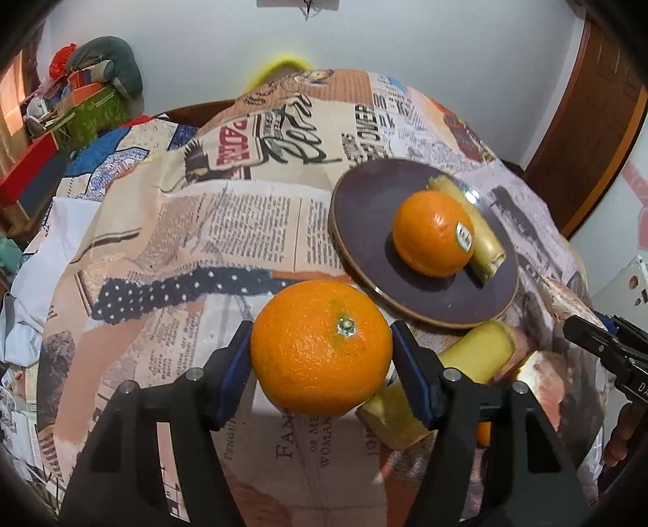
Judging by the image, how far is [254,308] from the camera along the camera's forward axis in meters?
0.145

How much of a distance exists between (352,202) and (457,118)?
555 mm

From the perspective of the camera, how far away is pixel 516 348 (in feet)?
0.493

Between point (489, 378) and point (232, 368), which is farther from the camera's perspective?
point (489, 378)

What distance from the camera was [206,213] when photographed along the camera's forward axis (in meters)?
0.189

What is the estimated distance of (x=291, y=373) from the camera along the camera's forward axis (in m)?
0.082

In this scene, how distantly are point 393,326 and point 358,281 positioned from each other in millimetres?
71

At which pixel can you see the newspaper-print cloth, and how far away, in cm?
(203, 227), 18.1 cm

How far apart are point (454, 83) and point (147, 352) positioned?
185.2cm

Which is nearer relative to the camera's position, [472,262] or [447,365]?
[447,365]

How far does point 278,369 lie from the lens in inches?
3.30

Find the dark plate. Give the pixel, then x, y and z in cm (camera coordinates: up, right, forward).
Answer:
[365, 211], at (4.3, 3.5, 21.0)

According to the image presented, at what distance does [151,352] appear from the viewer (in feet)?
0.382

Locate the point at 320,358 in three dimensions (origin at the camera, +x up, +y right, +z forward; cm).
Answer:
(-3.4, -0.1, 8.3)

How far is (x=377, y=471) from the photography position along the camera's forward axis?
0.097m

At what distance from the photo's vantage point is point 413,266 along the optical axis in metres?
0.171

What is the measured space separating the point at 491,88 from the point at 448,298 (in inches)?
74.73

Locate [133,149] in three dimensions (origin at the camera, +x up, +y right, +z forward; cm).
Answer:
(35.0, -59.5, 54.6)

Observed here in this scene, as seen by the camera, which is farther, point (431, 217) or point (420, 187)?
point (420, 187)

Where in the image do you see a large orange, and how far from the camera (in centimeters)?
[321, 348], 8.5 centimeters
